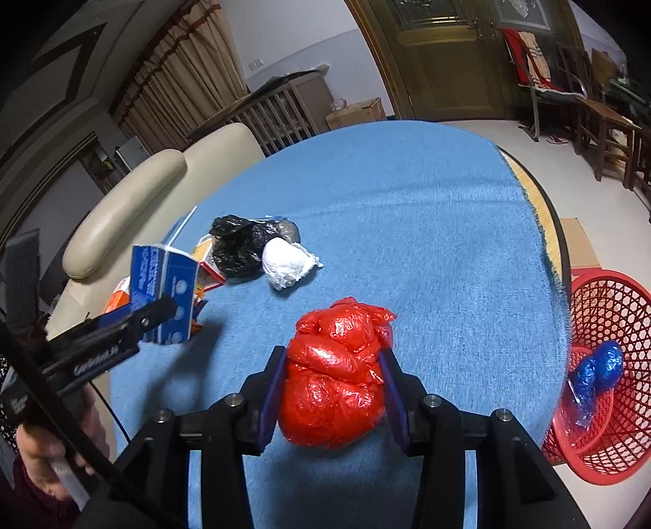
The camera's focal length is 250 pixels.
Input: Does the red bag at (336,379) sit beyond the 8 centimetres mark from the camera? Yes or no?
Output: yes
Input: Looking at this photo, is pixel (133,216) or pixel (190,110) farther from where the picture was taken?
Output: pixel (190,110)
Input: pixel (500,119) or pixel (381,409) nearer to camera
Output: pixel (381,409)
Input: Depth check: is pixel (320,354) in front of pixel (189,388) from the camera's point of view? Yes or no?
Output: yes
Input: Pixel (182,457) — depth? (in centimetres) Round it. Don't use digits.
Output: six centimetres
